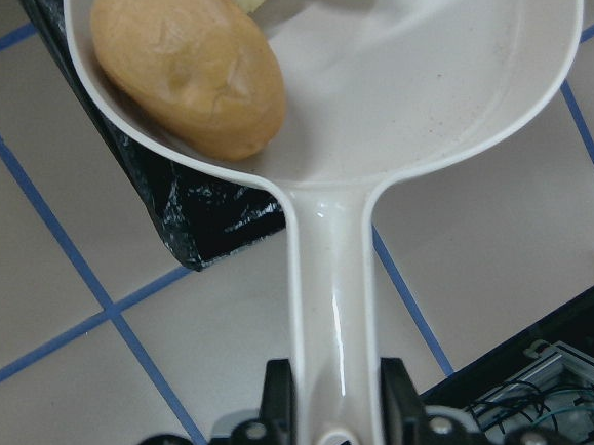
Operator: For this image, determine the depth of the surface at (5, 402).
Robot: Approx. 42.3 cm.
Operator: For this image, determine the depth of the surface at (377, 48).
Robot: Approx. 23.1 cm.
Operator: For this image, determine the depth of the surface at (58, 207).
Robot: Approx. 40.6 cm.
